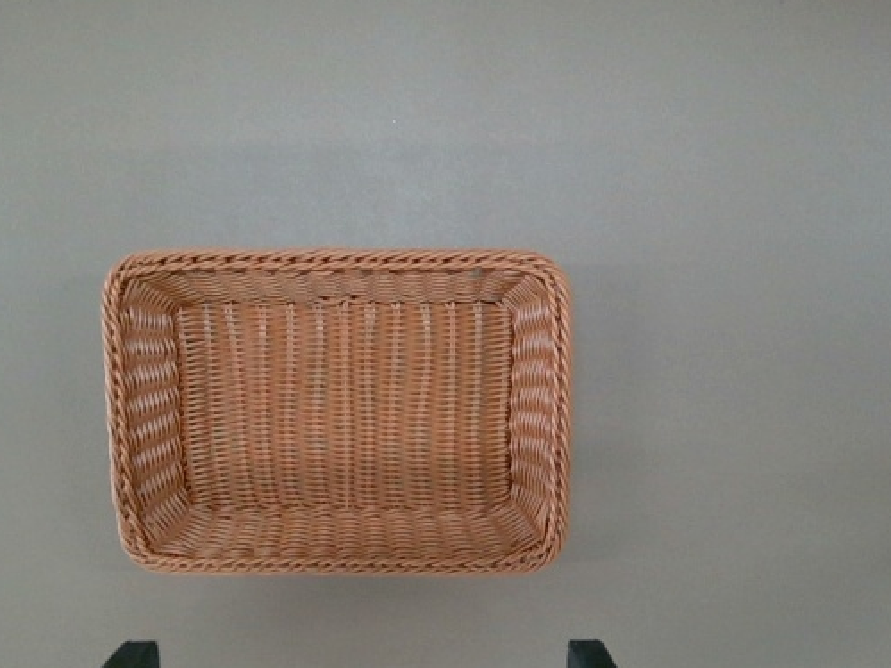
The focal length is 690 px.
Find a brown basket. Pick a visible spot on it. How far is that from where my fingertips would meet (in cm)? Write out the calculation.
Where the fingertips would meet: pixel (365, 657), depth: about 16.4 cm
Brown basket: pixel (325, 409), depth: about 57.4 cm
Forward = object depth - fingertip depth = 57.4 - 16.4 = 41.0 cm
Right of the fingertips: about -5.9 cm
Down from the fingertips: about -5.0 cm
Straight-line distance = sqrt(forward^2 + right^2 + down^2) = sqrt(41.0^2 + (-5.9)^2 + (-5.0)^2) = 41.7 cm
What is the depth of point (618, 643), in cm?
60.7
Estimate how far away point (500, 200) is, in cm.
55.7
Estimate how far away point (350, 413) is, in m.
0.575
